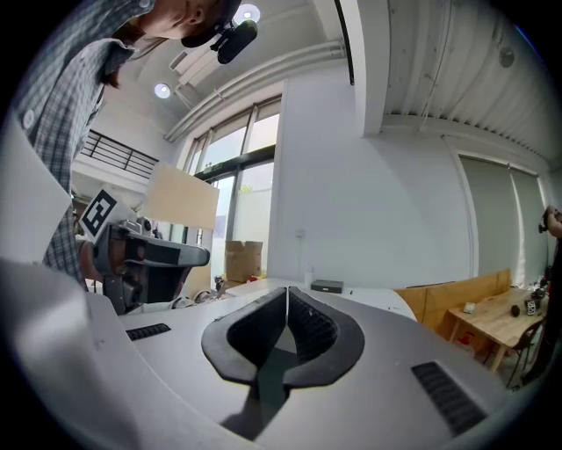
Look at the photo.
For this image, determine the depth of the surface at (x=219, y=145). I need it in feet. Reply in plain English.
10 feet or so.
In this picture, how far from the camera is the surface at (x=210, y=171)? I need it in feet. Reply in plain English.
Around 9 feet.
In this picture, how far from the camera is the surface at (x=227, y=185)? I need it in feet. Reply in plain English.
Depth: 8 feet.
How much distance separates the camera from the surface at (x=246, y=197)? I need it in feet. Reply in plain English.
Somewhere near 7 feet.
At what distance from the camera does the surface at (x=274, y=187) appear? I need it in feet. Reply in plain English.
5 feet, roughly.
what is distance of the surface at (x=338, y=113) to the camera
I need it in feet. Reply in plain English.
Around 5 feet.
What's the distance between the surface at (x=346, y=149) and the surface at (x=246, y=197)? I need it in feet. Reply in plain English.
It's about 6 feet.
